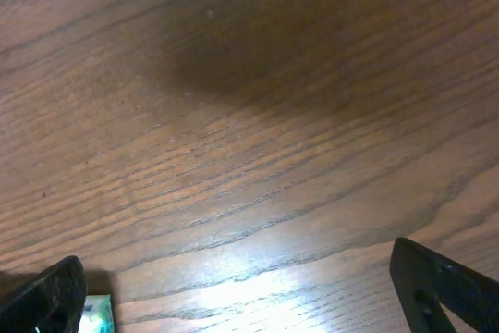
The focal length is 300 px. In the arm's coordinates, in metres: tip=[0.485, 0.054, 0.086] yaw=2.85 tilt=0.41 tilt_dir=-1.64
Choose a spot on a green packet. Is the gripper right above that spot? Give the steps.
Green packet: at (98, 315)
Spot straight below the gripper: (243, 216)
Offset right in the picture ≈ -0.085 m
Offset up in the picture ≈ -0.060 m
Picture right, in the arm's axes = (cos(yaw), sin(yaw)) = (cos(2.85), sin(2.85)) = (-0.958, 0.287)
Picture up, in the arm's axes = (-sin(yaw), cos(yaw)) = (-0.287, -0.958)
Move = offset right × picture right + offset up × picture up = -0.085 × (-0.958, 0.287) + (-0.060) × (-0.287, -0.958) = (0.099, 0.033) m
Goal = tip + move = (0.485, 0.054) + (0.099, 0.033) = (0.584, 0.087) m
Length of the move = √(0.099² + 0.033²) = 0.104 m
Lined up (within 0.02 m)? 0.104 ≥ 0.02, so no
